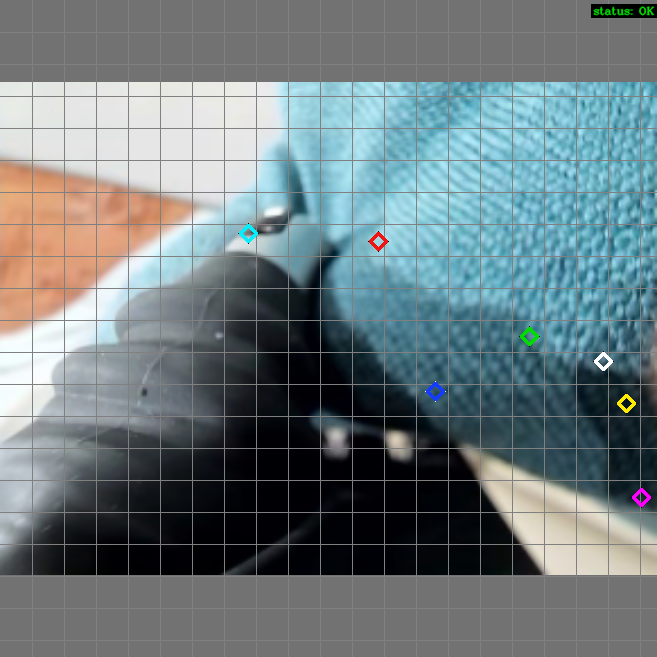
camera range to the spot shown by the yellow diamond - 6.5 cm
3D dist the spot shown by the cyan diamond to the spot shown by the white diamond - 8.3 cm
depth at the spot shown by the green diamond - 6.8 cm
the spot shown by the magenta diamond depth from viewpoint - 6.8 cm
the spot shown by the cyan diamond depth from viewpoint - 8.3 cm
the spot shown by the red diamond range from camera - 8.2 cm
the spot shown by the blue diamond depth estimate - 7.6 cm
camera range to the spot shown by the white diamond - 6.4 cm
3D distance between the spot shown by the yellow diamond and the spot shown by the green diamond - 2.3 cm
